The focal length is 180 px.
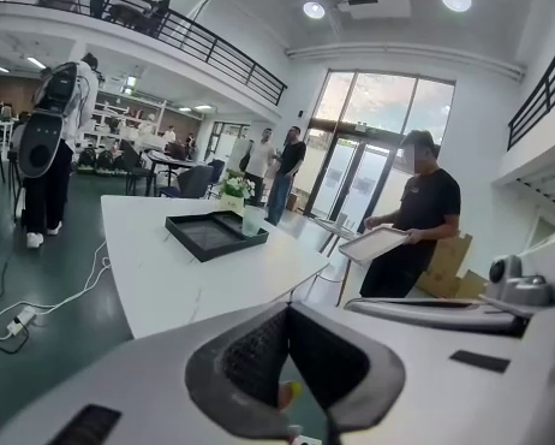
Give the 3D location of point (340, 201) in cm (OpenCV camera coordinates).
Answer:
(157.5, -52.2, 435.9)

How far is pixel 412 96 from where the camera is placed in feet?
10.128

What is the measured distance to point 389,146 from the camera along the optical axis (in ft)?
11.771

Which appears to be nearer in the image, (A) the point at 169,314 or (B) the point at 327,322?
(B) the point at 327,322

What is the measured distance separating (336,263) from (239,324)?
9.070 feet

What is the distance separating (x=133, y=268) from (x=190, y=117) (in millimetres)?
6043

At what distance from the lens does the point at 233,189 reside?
861 millimetres

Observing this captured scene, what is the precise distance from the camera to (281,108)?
4913 mm

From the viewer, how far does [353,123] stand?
4.012m

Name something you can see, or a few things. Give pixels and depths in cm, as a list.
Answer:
- cup (252, 220): 61.9 cm

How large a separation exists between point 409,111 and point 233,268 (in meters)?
4.944

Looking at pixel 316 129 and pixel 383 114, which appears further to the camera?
pixel 316 129

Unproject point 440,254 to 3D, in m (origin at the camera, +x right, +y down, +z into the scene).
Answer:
(2.972, 0.613, 2.631)

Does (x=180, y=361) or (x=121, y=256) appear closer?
(x=180, y=361)

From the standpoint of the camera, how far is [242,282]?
0.438 metres

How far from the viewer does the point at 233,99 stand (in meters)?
3.927

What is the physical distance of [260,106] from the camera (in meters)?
4.496

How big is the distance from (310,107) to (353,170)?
2.134 meters
